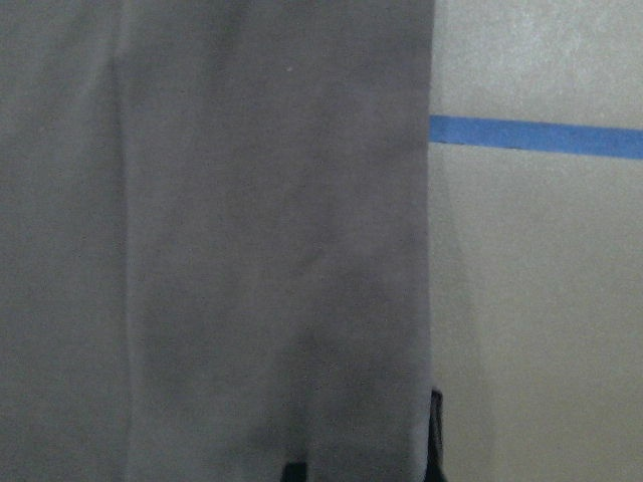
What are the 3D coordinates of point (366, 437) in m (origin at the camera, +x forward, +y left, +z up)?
(0.157, -0.015, -0.067)

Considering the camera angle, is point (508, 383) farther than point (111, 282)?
No

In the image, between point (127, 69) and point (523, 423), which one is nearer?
point (523, 423)

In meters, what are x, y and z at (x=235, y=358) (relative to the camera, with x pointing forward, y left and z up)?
(0.169, 0.032, -0.043)

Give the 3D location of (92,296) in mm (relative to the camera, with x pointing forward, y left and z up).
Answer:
(182, 90, -23)

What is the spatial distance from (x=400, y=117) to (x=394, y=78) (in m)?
0.015

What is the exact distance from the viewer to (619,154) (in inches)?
6.12

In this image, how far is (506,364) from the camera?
155 mm

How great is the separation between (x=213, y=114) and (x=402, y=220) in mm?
83

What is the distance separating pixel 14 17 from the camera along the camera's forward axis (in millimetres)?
203

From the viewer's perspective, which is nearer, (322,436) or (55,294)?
(322,436)

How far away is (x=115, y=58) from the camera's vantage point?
0.188 m

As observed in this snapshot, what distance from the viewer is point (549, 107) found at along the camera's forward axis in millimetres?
162

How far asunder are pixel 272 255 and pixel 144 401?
73 millimetres

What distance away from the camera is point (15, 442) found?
7.21 inches

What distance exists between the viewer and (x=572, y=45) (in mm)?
162

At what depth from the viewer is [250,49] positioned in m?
0.178

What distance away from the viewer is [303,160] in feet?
0.562

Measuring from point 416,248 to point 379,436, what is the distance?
65 millimetres

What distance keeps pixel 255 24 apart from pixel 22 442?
18.7 cm

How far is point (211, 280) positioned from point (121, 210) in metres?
0.048
